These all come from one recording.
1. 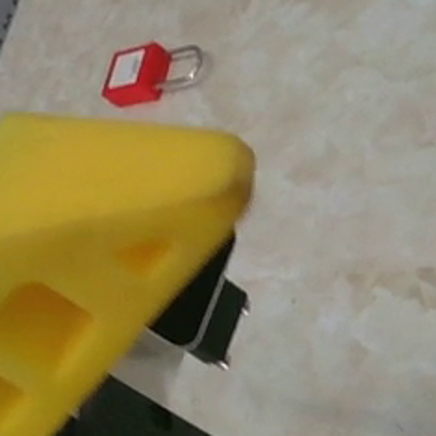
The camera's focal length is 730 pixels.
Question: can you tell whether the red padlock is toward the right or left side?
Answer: Left

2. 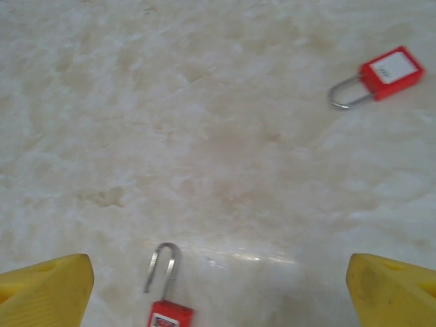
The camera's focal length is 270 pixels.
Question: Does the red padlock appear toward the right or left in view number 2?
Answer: Right

